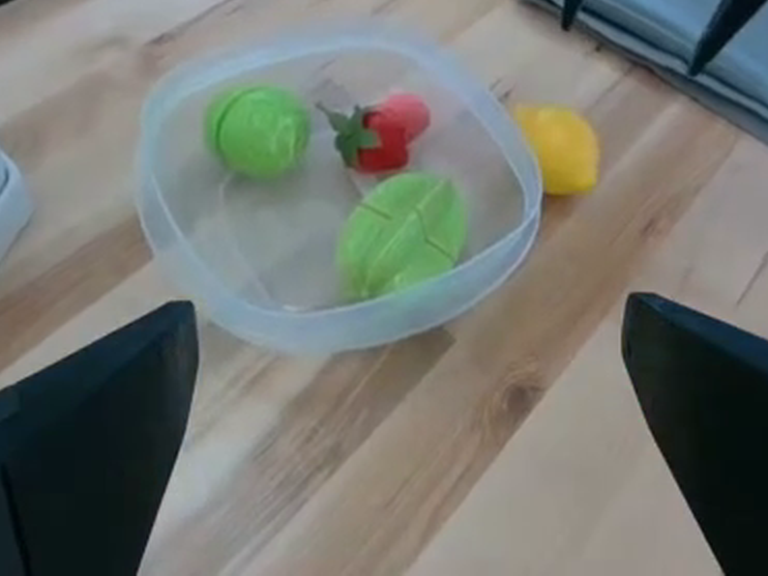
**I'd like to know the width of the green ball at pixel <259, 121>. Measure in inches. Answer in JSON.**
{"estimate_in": 2.0}

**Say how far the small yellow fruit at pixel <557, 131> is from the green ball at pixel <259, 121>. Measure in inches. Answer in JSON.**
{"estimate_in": 5.9}

